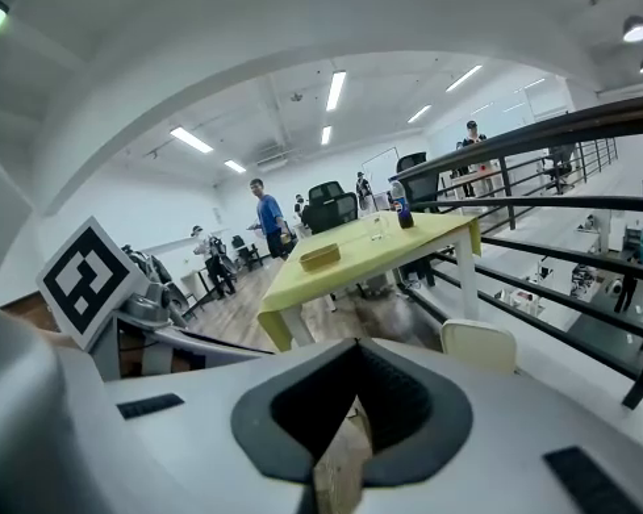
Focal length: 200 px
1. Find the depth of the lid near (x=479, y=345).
~36.4 centimeters
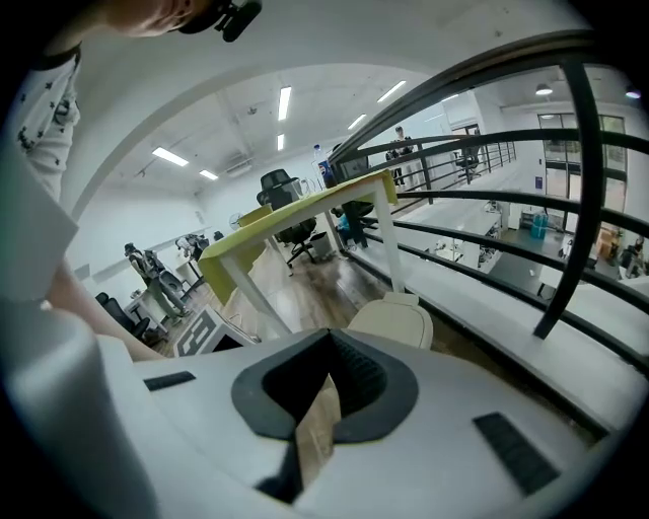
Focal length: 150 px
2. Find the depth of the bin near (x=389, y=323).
~37.6 centimeters
